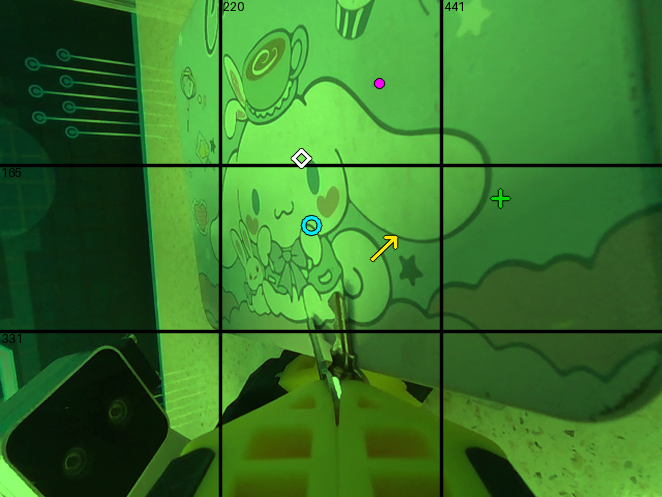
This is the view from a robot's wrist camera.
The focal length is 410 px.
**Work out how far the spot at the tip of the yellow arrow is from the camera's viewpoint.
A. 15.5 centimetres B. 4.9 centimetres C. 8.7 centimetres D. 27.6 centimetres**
C. 8.7 centimetres

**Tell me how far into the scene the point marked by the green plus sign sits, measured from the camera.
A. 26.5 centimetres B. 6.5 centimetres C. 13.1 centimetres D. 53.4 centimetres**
B. 6.5 centimetres

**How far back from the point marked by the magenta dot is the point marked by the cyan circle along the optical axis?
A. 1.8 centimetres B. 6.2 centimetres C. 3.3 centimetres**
C. 3.3 centimetres

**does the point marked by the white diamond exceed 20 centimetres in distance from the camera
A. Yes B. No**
B. No

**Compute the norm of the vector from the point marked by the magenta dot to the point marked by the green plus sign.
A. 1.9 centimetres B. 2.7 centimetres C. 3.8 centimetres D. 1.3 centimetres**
C. 3.8 centimetres

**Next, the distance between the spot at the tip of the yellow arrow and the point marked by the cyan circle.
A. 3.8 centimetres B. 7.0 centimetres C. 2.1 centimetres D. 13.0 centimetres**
A. 3.8 centimetres

